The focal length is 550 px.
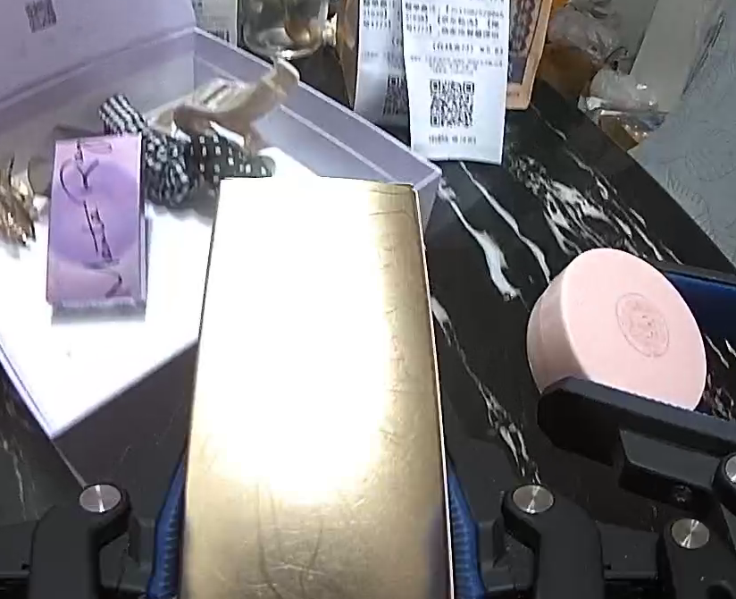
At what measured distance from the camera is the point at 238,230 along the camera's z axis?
11.0cm

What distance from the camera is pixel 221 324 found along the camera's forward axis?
10.0cm

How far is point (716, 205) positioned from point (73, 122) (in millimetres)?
872

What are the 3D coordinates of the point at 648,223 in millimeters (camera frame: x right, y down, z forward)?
(217, -54, 381)

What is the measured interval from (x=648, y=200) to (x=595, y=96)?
1386mm

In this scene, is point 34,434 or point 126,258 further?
point 126,258

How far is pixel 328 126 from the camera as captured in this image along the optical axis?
31.7cm

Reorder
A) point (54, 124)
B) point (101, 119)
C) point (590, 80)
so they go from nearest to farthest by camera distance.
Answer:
point (54, 124)
point (101, 119)
point (590, 80)

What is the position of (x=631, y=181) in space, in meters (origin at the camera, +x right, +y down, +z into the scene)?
(0.221, -0.093, 0.413)

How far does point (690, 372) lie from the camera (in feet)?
0.40

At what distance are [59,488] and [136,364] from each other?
0.07m

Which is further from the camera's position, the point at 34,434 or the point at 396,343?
the point at 34,434

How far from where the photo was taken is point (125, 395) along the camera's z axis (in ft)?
0.59

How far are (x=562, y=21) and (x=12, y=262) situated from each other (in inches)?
79.99

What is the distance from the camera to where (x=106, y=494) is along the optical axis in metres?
0.08

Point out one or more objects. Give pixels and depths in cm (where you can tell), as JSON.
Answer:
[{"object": "gold box", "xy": [319, 434], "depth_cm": 9.3}, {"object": "gold hair clip", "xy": [0, 205], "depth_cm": 26.3}, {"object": "black-and-white dotted hair tie", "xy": [189, 166]}, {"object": "purple card", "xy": [97, 226], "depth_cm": 25.0}, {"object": "open lilac box", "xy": [90, 398]}]

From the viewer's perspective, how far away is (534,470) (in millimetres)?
246

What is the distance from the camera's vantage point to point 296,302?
0.10 metres
